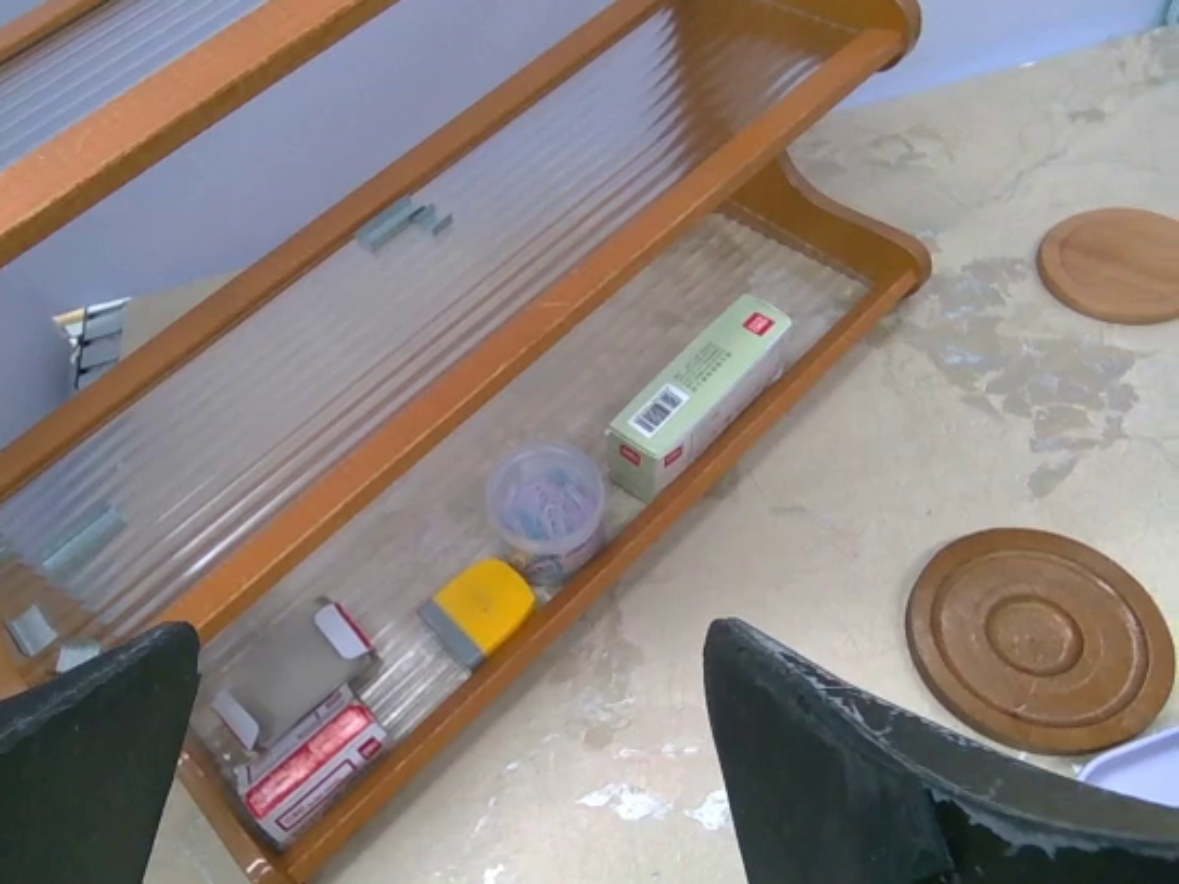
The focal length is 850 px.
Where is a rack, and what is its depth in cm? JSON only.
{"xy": [283, 457], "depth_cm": 34.1}
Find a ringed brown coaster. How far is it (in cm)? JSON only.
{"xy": [1108, 261], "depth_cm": 49.4}
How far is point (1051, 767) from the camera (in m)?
0.366
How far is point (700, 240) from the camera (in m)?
0.573
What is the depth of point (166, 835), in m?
0.423
